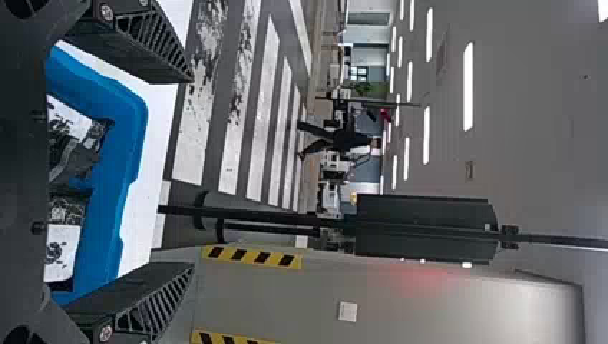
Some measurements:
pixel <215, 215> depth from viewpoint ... 1707 millimeters
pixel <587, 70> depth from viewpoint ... 2164 millimeters
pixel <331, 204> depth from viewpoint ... 9887 millimeters
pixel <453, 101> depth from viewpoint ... 5190 millimeters
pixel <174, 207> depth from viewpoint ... 1740 millimeters
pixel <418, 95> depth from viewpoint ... 8245 millimeters
